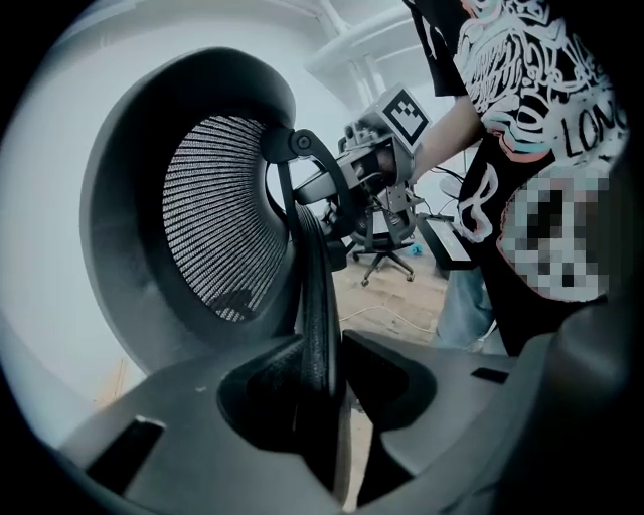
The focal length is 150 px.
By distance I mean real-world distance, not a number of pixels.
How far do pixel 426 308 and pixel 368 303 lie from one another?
1.391 feet

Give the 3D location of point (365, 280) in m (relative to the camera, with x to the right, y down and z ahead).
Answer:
(0.380, 0.202, 1.257)

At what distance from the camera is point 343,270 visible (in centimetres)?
152.4

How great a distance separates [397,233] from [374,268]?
421 mm

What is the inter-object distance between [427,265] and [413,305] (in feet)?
1.489

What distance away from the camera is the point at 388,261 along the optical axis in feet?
4.591

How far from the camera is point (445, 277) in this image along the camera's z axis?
1019mm

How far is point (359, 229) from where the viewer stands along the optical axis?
105.1 centimetres

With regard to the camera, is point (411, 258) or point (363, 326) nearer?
point (363, 326)

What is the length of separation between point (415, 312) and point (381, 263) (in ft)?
1.936

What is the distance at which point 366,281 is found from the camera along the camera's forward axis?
1.258 meters

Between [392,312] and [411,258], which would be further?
[411,258]

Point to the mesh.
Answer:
(216, 226)

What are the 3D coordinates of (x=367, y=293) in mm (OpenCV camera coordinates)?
(383, 303, 1202)

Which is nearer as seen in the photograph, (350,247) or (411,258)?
(411,258)

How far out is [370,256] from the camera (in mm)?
1542

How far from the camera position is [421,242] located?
1.423 metres

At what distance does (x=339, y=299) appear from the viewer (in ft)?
4.099
